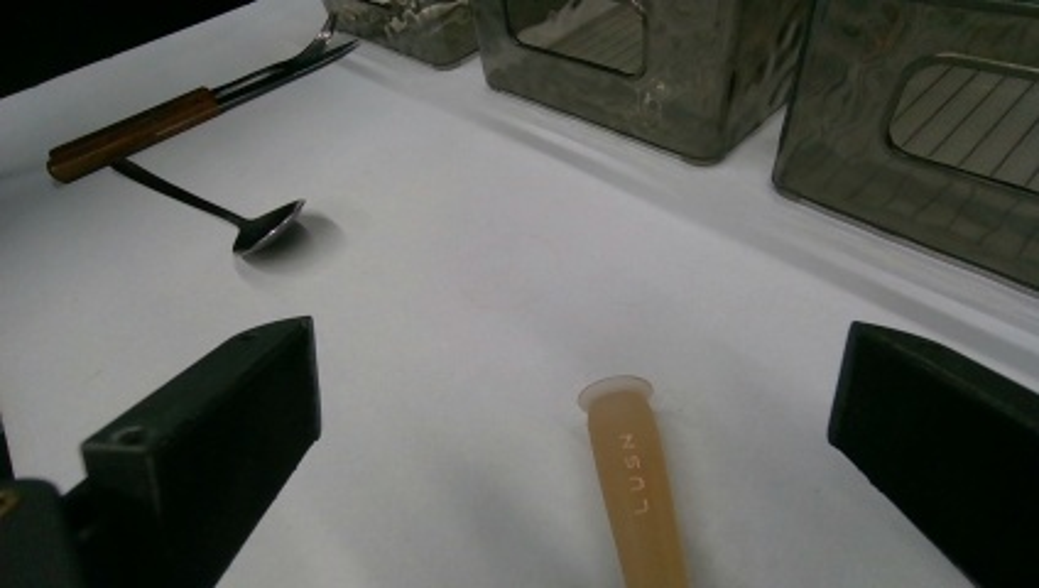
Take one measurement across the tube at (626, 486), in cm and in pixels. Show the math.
Real size ≈ 1.7 cm
Edge pixels: (600, 492), (667, 478)
Size in pixels = √((667 − 600)² + (492 − 478)²) = 68 px
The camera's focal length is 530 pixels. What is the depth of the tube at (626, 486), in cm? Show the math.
Depth = focal length × real size / size in pixels = 530 × 1.7 / 68 = 13.2 cm
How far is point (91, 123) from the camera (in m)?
0.365
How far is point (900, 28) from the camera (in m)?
0.145
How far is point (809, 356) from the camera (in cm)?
15.8
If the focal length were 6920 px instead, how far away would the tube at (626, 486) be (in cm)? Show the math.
Depth = focal length × real size / size in pixels = 6920 × 1.7 / 68 = 173.0 cm
